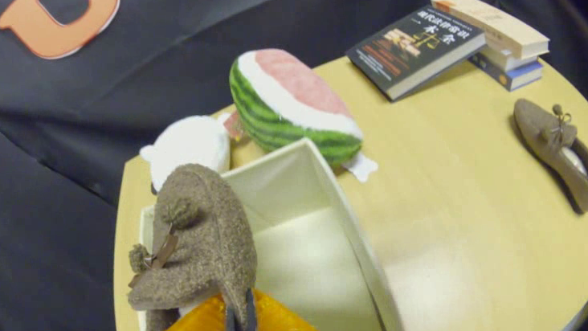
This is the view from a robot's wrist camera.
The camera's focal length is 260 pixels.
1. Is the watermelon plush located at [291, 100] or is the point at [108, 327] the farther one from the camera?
The point at [108, 327].
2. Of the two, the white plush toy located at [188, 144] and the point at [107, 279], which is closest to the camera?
The white plush toy located at [188, 144].
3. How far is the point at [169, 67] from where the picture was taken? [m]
0.531 m.
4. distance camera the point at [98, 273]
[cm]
56.1 cm.
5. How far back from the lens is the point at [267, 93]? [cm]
34.0 cm.
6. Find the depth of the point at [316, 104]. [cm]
33.6 cm.
